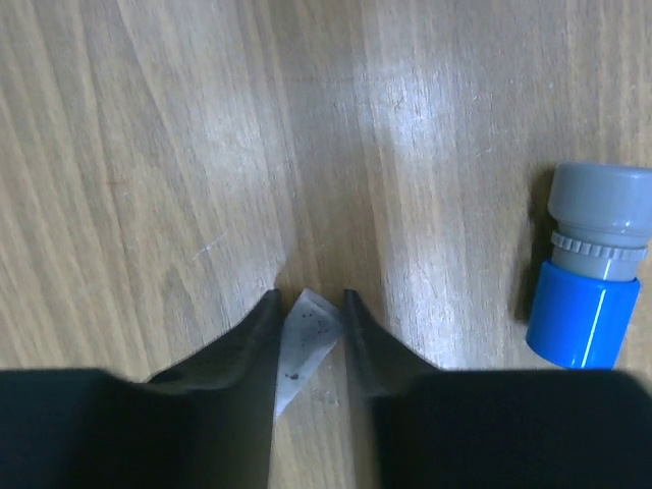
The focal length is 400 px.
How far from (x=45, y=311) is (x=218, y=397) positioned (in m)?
0.145

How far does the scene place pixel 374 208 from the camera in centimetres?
14.5

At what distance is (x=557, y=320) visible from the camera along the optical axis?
0.409ft

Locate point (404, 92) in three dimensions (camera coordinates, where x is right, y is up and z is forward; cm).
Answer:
(2.6, 5.2, 13.5)

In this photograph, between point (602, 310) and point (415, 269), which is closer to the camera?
point (602, 310)

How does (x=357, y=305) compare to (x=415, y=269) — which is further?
(x=415, y=269)

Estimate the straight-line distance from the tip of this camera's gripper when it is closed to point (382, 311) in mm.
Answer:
27

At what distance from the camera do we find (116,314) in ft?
0.530

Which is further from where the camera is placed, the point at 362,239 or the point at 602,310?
the point at 362,239

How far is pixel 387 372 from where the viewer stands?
0.248 ft

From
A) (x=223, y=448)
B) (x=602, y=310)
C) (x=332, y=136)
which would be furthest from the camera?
(x=332, y=136)

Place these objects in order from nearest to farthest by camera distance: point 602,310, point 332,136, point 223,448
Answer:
point 223,448 < point 602,310 < point 332,136

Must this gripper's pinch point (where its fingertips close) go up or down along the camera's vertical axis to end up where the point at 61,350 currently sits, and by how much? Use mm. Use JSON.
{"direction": "down", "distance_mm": 25}

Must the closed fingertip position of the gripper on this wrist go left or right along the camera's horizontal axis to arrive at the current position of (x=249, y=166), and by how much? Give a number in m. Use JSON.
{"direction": "left", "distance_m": 0.023}

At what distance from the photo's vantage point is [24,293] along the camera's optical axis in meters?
0.163

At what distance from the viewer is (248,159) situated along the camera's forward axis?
144 millimetres

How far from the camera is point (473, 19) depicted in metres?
0.129

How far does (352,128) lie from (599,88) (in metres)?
0.082

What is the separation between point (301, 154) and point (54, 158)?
0.094m

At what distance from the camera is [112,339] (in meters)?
0.164

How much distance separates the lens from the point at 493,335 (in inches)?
5.98

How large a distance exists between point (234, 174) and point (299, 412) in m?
0.099

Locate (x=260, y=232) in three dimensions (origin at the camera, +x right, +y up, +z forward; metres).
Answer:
(-0.026, 0.005, 0.150)

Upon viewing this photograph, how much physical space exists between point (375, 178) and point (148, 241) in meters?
0.090

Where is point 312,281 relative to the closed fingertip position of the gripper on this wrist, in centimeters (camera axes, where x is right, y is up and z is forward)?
(0.0, 0.6, 0.3)

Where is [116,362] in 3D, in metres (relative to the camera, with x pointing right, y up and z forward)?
(-0.089, -0.049, 0.167)

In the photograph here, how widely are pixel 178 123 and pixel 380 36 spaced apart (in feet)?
0.251
